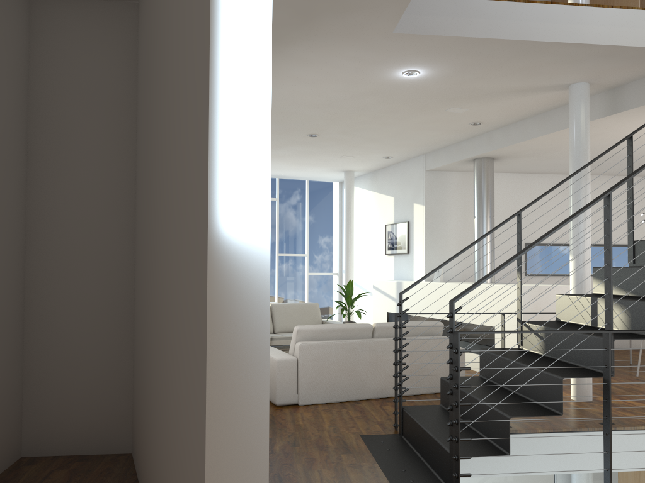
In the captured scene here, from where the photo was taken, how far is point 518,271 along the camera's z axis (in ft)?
11.1

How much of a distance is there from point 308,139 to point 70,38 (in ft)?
11.1

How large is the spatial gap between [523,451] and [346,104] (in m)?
3.04

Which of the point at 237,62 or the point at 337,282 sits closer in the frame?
the point at 237,62

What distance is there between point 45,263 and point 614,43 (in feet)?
11.9

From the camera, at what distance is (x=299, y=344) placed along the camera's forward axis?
3.99m

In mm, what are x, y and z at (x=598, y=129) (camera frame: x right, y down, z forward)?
(2384, -1094, 4830)

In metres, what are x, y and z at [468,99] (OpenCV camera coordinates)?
(1.22, -1.31, 4.65)

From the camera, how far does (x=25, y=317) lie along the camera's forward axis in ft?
9.48

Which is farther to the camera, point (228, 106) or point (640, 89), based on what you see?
point (640, 89)

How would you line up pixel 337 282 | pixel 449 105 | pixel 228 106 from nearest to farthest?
pixel 228 106
pixel 449 105
pixel 337 282

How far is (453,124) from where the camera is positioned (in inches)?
214

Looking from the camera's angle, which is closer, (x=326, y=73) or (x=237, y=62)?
(x=237, y=62)

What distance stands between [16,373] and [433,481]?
6.90ft

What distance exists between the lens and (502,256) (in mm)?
6918

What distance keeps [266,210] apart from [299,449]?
2145mm

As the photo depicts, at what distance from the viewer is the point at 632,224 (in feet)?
11.4

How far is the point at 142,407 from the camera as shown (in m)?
2.41

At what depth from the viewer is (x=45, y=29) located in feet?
9.64

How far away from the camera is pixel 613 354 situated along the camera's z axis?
8.21 feet

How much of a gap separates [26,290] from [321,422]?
188 cm

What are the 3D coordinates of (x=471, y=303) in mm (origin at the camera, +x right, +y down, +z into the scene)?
(1464, 466, 5488)

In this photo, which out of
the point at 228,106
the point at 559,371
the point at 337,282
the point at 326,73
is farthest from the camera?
the point at 337,282
